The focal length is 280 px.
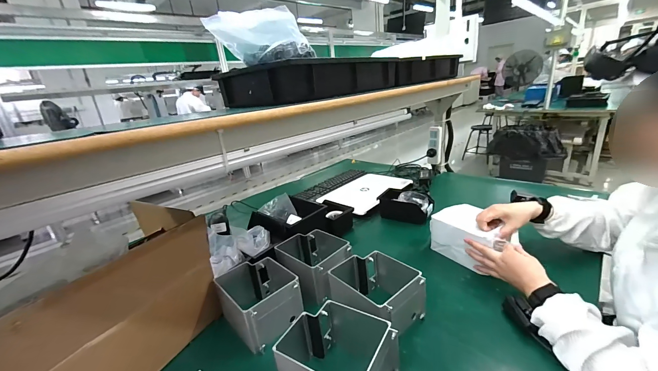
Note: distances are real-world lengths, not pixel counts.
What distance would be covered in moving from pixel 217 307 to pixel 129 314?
19.6cm

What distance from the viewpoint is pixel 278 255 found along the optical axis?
715 millimetres

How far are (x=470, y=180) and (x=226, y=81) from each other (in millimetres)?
1131

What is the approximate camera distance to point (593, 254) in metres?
0.711

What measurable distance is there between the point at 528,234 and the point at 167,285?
92.0 centimetres

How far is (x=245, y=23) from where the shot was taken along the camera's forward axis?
0.491m

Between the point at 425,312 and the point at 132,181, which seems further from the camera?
the point at 425,312

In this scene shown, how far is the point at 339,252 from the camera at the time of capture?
662 millimetres

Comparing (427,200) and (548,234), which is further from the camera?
(427,200)

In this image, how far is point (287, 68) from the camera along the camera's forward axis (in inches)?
20.91

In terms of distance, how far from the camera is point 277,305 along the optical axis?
549 mm

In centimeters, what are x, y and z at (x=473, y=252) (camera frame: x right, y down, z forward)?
(34.5, 15.9, 67.1)

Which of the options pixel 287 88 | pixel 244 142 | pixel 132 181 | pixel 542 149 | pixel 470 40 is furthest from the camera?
pixel 542 149

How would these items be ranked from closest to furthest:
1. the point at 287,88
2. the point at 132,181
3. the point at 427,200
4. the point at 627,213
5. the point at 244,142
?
1. the point at 132,181
2. the point at 244,142
3. the point at 287,88
4. the point at 627,213
5. the point at 427,200

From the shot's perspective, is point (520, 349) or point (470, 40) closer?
point (520, 349)

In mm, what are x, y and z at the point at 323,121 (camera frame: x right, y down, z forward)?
(-12, -138, 610)

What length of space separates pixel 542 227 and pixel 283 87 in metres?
0.690

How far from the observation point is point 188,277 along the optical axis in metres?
0.553

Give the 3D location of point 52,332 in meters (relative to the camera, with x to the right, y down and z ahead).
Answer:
(-0.354, 0.189, 0.361)

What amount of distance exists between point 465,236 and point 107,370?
738mm

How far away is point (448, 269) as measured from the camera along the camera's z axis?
0.706 meters

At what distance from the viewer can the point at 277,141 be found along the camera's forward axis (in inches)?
21.23

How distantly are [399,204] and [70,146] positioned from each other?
862mm
